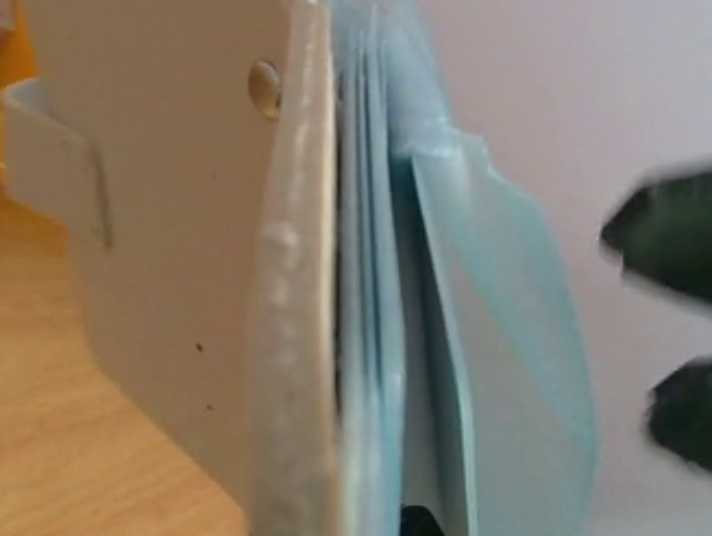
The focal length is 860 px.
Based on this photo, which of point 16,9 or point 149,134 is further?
point 16,9

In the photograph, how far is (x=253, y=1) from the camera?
0.350ft

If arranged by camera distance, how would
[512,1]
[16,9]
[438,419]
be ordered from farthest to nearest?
[512,1] > [16,9] > [438,419]

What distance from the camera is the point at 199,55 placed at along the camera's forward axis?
118 mm

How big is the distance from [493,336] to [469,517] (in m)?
0.02

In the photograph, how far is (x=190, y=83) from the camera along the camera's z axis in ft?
0.40

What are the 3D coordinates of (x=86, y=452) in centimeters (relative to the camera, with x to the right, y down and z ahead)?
(-12.2, 8.3, 38.3)

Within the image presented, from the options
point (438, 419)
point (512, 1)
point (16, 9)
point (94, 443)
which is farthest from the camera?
point (512, 1)

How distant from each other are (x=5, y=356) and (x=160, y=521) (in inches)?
4.23

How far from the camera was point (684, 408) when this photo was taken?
103mm

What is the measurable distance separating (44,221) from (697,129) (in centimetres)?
56.0

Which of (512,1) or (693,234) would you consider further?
(512,1)

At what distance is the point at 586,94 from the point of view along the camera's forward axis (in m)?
0.78

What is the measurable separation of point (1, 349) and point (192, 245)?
0.872 ft

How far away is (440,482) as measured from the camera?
11.1cm

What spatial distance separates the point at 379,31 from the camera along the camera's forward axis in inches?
3.97

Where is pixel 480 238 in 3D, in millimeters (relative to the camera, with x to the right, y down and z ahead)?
(16, -4, 108)

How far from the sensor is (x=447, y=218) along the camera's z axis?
0.340ft

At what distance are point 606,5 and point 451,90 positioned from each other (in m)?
0.16

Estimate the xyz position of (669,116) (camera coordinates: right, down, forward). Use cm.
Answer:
(27.5, -13.3, 75.0)

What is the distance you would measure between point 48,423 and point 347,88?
32.2 centimetres

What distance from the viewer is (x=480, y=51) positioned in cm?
82.2

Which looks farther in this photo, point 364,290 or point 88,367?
point 88,367
